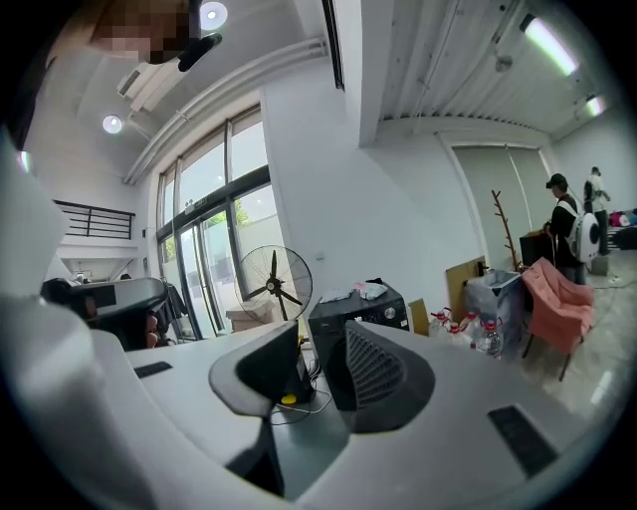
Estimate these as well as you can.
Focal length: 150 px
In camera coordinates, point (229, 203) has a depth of 2.4 meters.
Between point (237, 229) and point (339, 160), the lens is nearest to point (339, 160).
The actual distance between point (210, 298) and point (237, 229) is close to 1.5 meters.
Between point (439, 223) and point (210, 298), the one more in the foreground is point (439, 223).
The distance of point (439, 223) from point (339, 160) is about 1.5 meters.
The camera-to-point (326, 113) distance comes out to 1.8 meters.
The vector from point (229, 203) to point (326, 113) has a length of 2.2 meters.
